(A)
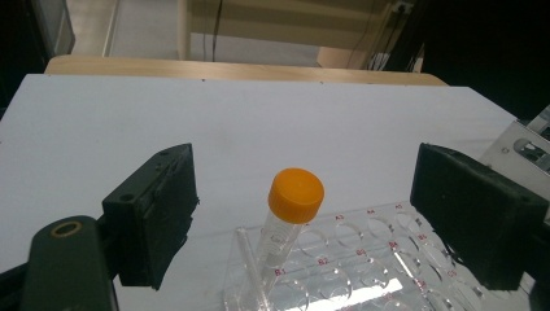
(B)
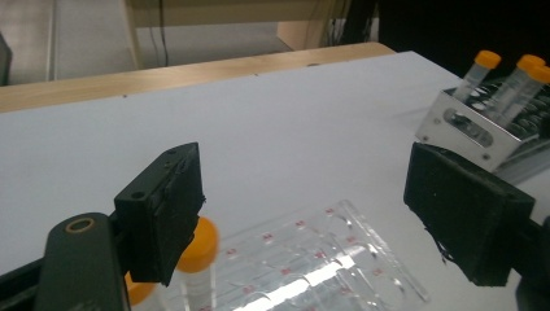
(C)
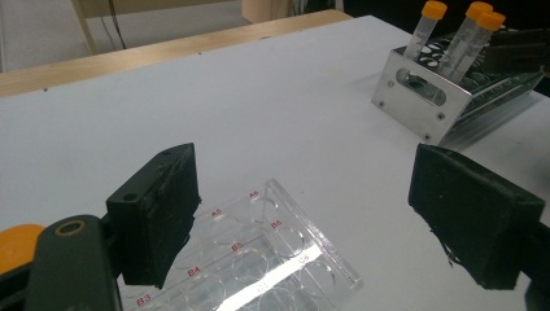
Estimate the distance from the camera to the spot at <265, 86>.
Approx. 381mm.
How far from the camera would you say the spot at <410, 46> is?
Approx. 313mm.
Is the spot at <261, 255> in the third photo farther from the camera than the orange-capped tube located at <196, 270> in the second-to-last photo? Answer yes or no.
Yes.
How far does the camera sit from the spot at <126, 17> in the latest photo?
Approx. 2092mm.
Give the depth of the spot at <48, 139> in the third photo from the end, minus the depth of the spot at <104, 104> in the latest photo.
-67mm.
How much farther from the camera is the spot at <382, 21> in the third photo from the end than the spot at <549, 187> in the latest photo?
1415mm.
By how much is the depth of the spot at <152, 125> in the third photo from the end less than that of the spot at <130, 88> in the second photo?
120mm.
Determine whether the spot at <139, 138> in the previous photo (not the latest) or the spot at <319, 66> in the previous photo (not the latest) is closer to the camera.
The spot at <139, 138> in the previous photo (not the latest).
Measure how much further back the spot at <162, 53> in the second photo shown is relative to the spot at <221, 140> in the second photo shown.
Approx. 1177mm.
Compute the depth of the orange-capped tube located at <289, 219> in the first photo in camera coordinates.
Approx. 111mm.
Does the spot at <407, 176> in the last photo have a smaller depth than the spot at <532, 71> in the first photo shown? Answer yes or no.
Yes.
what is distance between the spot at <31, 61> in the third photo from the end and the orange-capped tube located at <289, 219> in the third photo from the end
Approx. 1469mm.
